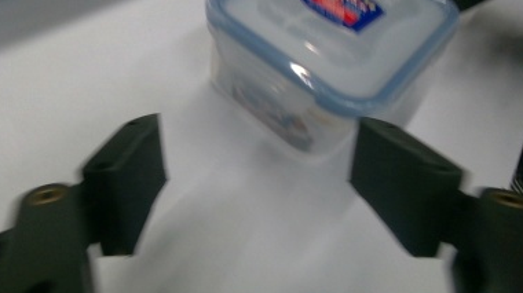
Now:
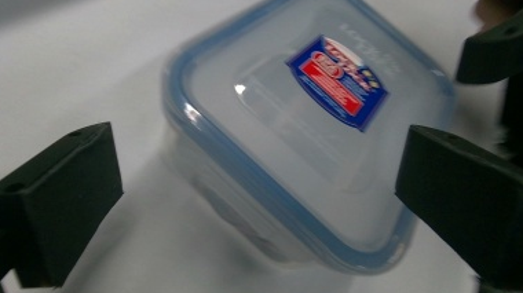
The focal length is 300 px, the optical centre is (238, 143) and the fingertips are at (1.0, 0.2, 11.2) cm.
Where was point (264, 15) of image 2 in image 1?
out of view
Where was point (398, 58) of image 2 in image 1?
out of view
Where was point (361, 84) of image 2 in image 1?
[361, 6]
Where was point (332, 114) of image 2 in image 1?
[333, 24]
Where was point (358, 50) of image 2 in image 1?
out of view
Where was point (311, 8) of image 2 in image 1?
out of view
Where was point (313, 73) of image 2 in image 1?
[318, 0]
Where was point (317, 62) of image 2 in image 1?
out of view
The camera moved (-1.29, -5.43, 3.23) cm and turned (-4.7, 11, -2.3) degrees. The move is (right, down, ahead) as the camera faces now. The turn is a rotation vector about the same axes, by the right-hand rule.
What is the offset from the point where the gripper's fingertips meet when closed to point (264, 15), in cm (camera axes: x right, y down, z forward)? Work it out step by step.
In image 1: out of view, so can't triangulate
Depth ≈ 11.7 cm
Right of the camera = (x - centre x) × depth / focal length = (264 - 238) × 11.7 / 300 = 1.0 cm
Down from the camera = (y - centre y) × depth / focal length = (15 - 143) × 11.7 / 300 = -5.0 cm
From the fingertips = (right, down, depth) - fingertips = (1.0, -5.0, 11.7) - (1.0, 0.2, 11.2) = (0.0, -5.2, 0.5) cm
If I closed now, would that point be between the fingertips? no
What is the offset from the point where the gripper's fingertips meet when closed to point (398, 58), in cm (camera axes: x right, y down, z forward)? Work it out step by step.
In image 1: out of view, so can't triangulate
Depth ≈ 13.6 cm
Right of the camera = (x - centre x) × depth / focal length = (398 - 238) × 13.6 / 300 = 7.3 cm
Down from the camera = (y - centre y) × depth / focal length = (58 - 143) × 13.6 / 300 = -3.9 cm
From the fingertips = (right, down, depth) - fingertips = (7.3, -3.9, 13.6) - (1.0, 0.2, 11.2) = (6.3, -4.1, 2.4) cm
If I closed now, would that point be between the fingertips? no
